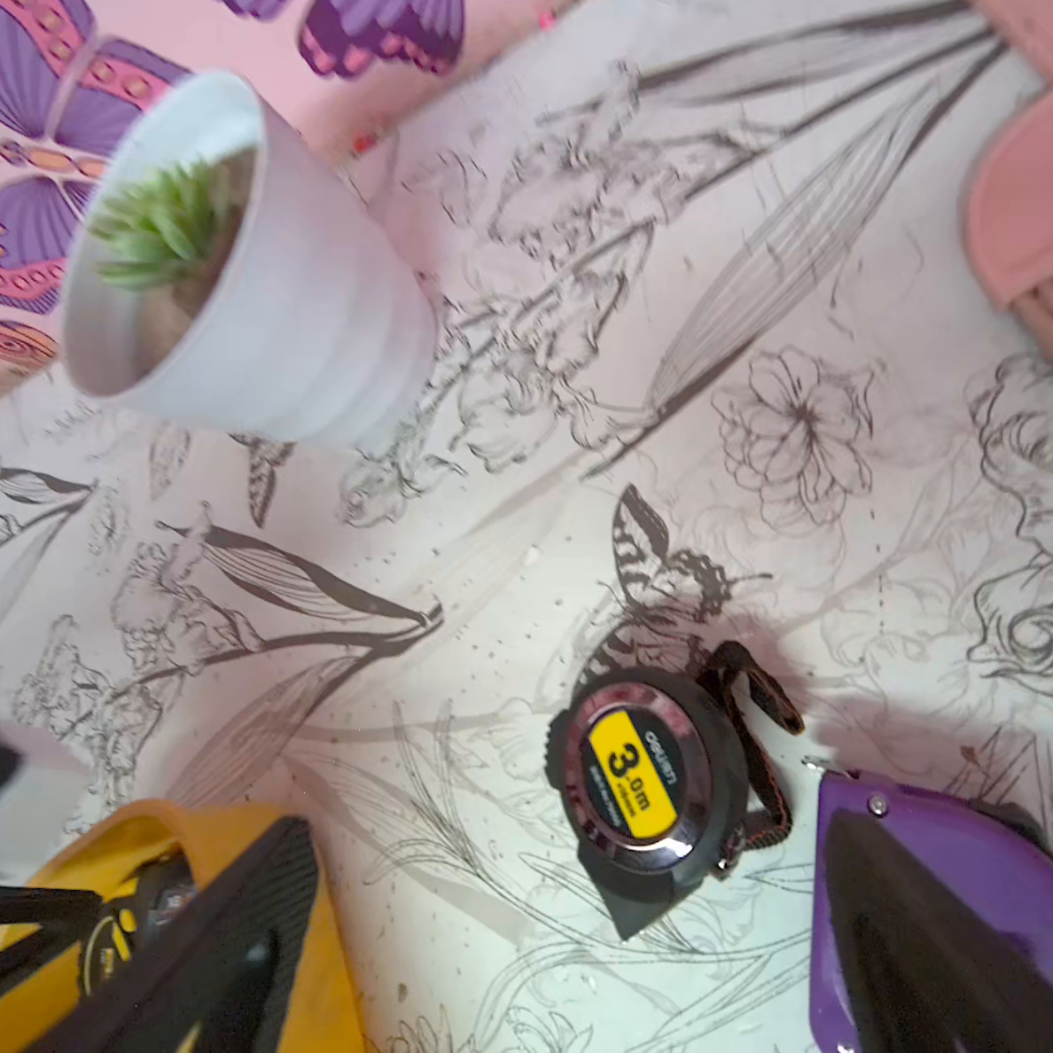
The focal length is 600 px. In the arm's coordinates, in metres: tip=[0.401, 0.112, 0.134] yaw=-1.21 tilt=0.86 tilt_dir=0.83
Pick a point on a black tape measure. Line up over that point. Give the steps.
Black tape measure: pixel (658, 762)
Where the gripper would land: (714, 784)
Offset right in the image ≈ -0.017 m
Offset up in the image ≈ 0.004 m
Image right, in the arm's axes = (cos(yaw), sin(yaw)) = (cos(-1.21), sin(-1.21)) = (0.353, -0.936)
Image up, in the arm's axes = (-sin(yaw), cos(yaw)) = (0.936, 0.353)
Move = offset right · image right + offset up · image up = -0.017 · (0.353, -0.936) + 0.004 · (0.936, 0.353) = (-0.002, 0.017) m
New position = tip + move = (0.401, 0.112) + (-0.002, 0.017) = (0.399, 0.129) m
Distance to move = √((-0.002)² + 0.017²) = 0.017 m
Lined up before the move (within 0.02 m)? 0.017 < 0.02, so yes
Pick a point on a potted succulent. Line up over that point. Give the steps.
Potted succulent: pixel (250, 315)
Where the gripper would land: (714, 784)
Offset right in the image ≈ -0.135 m
Offset up in the image ≈ 0.138 m
Image right, in the arm's axes = (cos(yaw), sin(yaw)) = (cos(-1.21), sin(-1.21)) = (0.353, -0.936)
Image up, in the arm's axes = (-sin(yaw), cos(yaw)) = (0.936, 0.353)
Move = offset right · image right + offset up · image up = -0.135 · (0.353, -0.936) + 0.138 · (0.936, 0.353) = (0.082, 0.175) m
New position = tip + move = (0.401, 0.112) + (0.082, 0.175) = (0.483, 0.287) m
Distance to move = √(0.082² + 0.175²) = 0.193 m
Lined up before the move (within 0.02 m)? 0.193 ≥ 0.02, so no
